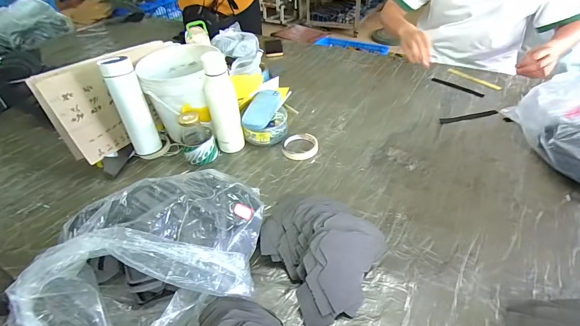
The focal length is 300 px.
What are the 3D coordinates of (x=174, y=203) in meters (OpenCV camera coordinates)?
(-0.168, 0.060, 0.438)

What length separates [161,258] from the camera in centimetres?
40.1

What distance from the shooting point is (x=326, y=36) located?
71.25 inches

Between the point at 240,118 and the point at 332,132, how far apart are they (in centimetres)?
24.7

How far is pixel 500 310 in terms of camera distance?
0.44 metres

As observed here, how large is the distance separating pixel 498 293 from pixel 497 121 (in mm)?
477

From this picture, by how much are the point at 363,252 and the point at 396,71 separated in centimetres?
71.3

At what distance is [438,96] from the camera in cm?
87.4

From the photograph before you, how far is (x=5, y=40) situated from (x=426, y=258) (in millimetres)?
2392

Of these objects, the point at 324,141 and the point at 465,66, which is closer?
the point at 324,141

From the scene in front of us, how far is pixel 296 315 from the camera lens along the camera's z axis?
459 millimetres

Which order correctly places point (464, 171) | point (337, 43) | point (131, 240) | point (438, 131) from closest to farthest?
1. point (131, 240)
2. point (464, 171)
3. point (438, 131)
4. point (337, 43)

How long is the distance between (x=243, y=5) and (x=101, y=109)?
0.95m

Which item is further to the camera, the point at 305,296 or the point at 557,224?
the point at 557,224

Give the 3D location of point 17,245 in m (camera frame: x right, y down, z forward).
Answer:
(-0.533, 0.162, 0.588)

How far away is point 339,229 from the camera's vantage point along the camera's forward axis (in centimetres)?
49.7

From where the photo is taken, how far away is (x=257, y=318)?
1.330 ft

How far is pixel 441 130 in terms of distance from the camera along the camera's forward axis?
30.05 inches

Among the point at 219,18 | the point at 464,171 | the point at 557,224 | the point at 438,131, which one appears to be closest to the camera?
the point at 557,224

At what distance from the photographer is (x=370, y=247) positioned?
50.7cm

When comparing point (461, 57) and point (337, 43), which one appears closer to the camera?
point (461, 57)

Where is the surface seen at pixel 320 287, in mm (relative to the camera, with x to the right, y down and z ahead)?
(47, 190, 458)

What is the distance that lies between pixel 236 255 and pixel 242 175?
299mm
